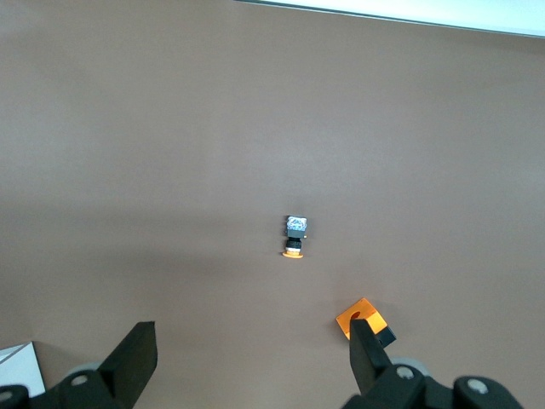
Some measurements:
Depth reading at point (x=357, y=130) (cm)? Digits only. 63.5
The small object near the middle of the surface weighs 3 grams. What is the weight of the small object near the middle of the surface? 3 grams
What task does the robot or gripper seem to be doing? It seems to be approaching small objects on a flat surface, perhaps to pick one up.
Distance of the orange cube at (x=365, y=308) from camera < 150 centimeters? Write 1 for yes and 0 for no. 1
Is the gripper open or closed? Open
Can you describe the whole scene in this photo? A plain greyish-beige surface fills most of the view, with a small blue-grey, black and orange object near the middle. Black gripper fingers reach in from the bottom corners, with an orange and dark block-like object by the right one. A white object sits at the lower left and a bright pale strip crosses the top right.
